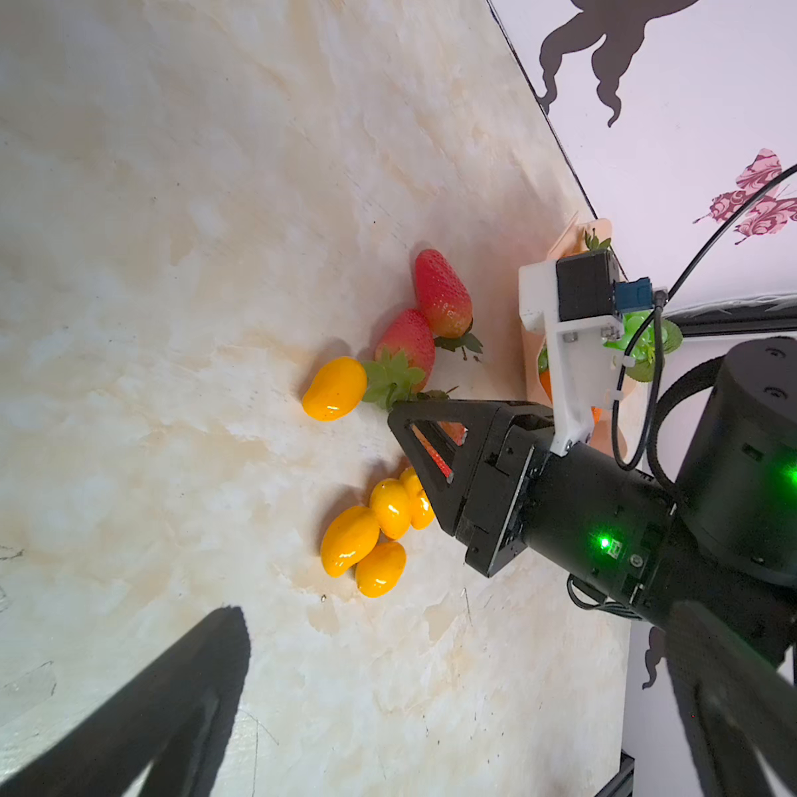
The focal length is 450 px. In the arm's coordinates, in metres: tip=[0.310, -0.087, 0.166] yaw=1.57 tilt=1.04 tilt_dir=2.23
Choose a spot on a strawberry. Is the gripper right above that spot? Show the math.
Strawberry: pixel (443, 300)
Where the gripper would land: (157, 534)
Offset right in the picture ≈ 0.157 m
Offset up in the picture ≈ 0.121 m
Picture right, in the arm's axes = (cos(yaw), sin(yaw)) = (cos(1.57), sin(1.57)) = (0.001, 1.000)
Picture up, in the arm's axes = (-sin(yaw), cos(yaw)) = (-1.000, 0.001)
Move = offset right × picture right + offset up × picture up = 0.157 × (0.001, 1.000) + 0.121 × (-1.000, 0.001) = (-0.121, 0.157) m
New position = tip + move = (0.310, -0.087) + (-0.121, 0.157) = (0.189, 0.070) m
Length of the move = √((-0.121)² + 0.157²) = 0.198 m
Lined up (within 0.02 m)? 0.198 ≥ 0.02, so no
